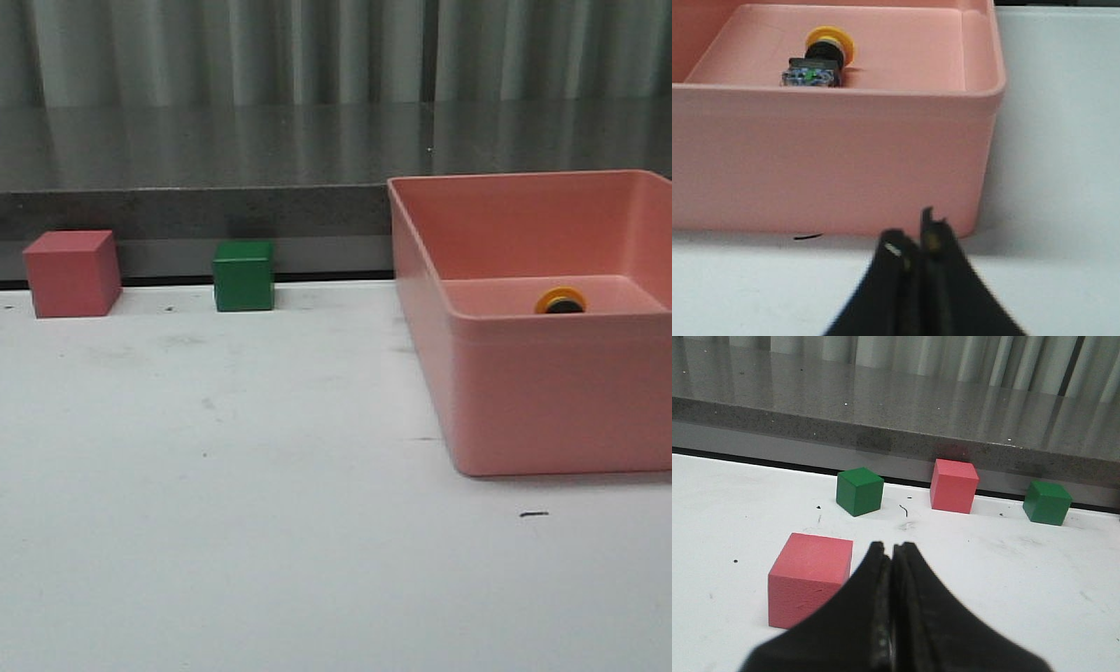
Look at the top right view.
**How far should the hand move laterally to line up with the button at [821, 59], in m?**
left 0.068 m

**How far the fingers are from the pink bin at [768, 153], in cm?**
18.7 cm

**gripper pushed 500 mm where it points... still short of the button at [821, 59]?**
no

